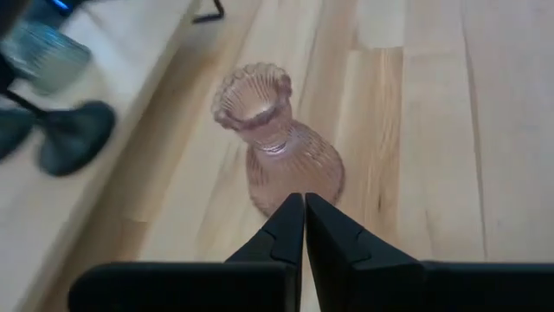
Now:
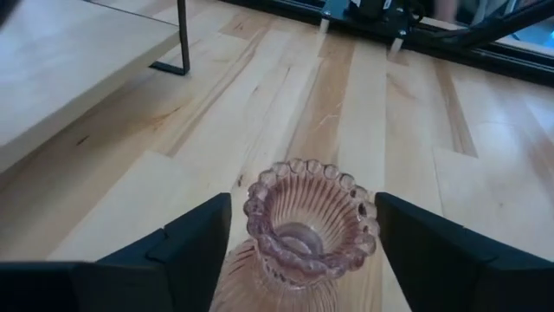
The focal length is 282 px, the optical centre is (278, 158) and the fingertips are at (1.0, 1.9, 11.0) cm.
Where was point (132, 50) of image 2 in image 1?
[174, 15]
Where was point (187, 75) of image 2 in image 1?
[224, 15]
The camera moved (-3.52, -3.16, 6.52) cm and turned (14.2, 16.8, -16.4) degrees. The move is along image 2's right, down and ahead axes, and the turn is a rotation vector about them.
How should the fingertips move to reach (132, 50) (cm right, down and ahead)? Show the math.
Same point in image 1: (174, 15)
Lens distortion: small
With the camera's turn undone = (174, 15) rotated by (-14.2, -16.8, 16.4) degrees = (124, 46)
Disparity in x = 124 - 132 = -8 px, too small to triangulate
Depth ≈ 21.4 cm
Right of the camera ≈ -11.3 cm
Down from the camera ≈ -8.3 cm
Offset = (right, down, depth) - fingertips = (-11.3, -8.3, 21.4) - (1.0, 1.9, 11.0) = (-12.3, -10.2, 10.4) cm
Is that point where the fingertips would close? no
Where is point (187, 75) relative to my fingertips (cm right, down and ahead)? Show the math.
Same point in image 1: (224, 15)
Lens distortion: small, but there's too little parallax to triangulate reliably
Depth ≈ 28.5 cm
Right of the camera = (x - centre x) * depth / focal length = (187 - 278) * 28.5 / 282 = -9.2 cm
Down from the camera = (y - centre y) * depth / focal length = (75 - 158) * 28.5 / 282 = -8.4 cm
Offset = (right, down, depth) - fingertips = (-9.2, -8.4, 28.5) - (1.0, 1.9, 11.0) = (-10.2, -10.3, 17.5) cm
Is that point where the fingertips would close? no
